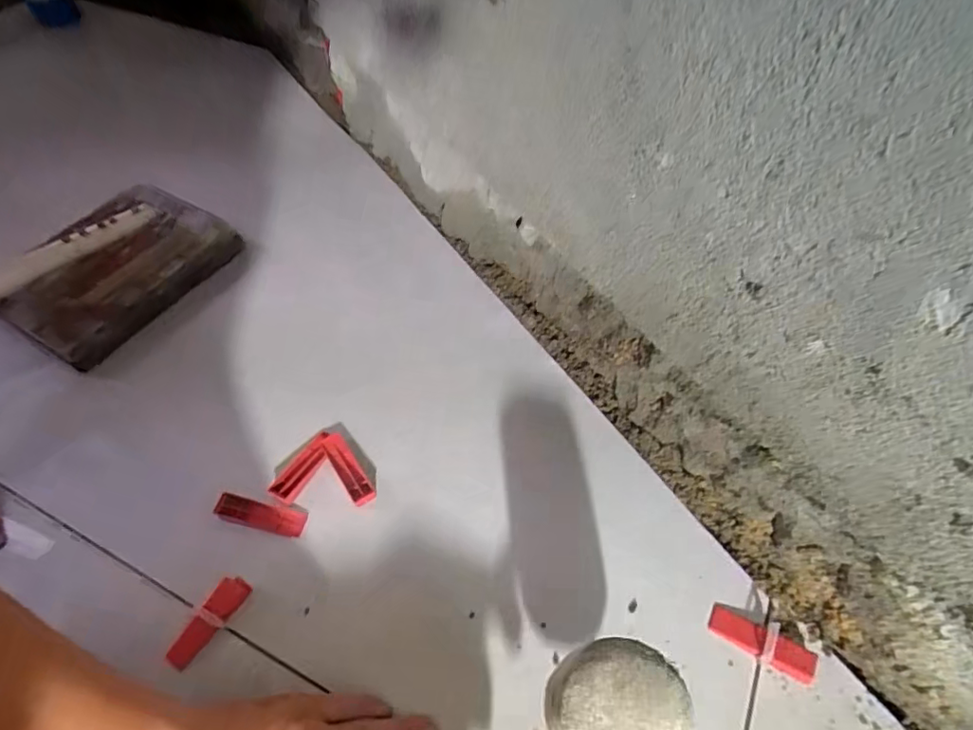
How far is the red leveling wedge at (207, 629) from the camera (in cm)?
41.9
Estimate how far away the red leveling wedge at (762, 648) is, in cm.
41.3
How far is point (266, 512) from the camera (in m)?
0.463
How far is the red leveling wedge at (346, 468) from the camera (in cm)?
49.9
